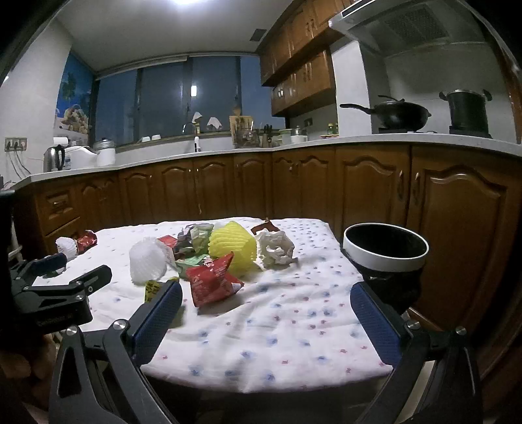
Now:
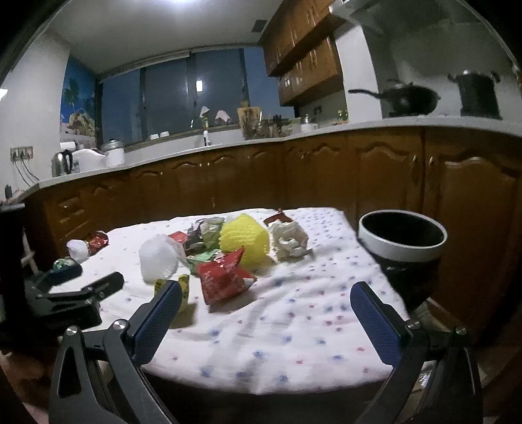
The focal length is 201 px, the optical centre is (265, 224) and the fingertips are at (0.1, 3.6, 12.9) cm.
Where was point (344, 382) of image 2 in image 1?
[327, 381]
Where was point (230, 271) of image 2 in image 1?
[219, 275]
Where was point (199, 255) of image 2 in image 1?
[188, 259]
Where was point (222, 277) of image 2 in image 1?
[211, 281]
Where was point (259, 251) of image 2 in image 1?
[247, 258]
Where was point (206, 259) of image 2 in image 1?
[195, 263]
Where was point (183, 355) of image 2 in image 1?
[173, 354]
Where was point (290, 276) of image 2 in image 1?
[276, 283]
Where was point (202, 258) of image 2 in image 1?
[191, 262]
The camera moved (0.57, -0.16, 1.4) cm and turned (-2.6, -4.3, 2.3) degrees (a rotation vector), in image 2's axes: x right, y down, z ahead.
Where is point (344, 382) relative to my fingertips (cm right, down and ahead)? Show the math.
Match in image 1: (327, 381)
Lens distortion: too large to triangulate
Depth by eye ≈ 12.8 cm
Right of the camera ≈ 7.1 cm
Down from the camera ≈ 14.1 cm
From the fingertips = (right, down, depth) − fingertips = (7.1, 14.1, 12.8) − (0.1, 3.6, 12.9) = (7.0, 10.5, -0.1) cm
Between the fingers? no
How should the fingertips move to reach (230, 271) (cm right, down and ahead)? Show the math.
Match in image 1: (219, 275)
Lens distortion: small
Corrected for the turn = (219, 275) rotated by (2.6, 4.3, -2.3) degrees = (237, 266)
Shift in x = 237 − 230 = 7 px, too small to triangulate
Depth by eye ≈ 24.4 cm
Right of the camera ≈ -4.3 cm
Down from the camera ≈ 5.9 cm
From the fingertips = (right, down, depth) − fingertips = (-4.3, 5.9, 24.4) − (0.1, 3.6, 12.9) = (-4.4, 2.3, 11.5) cm
Between the fingers? no
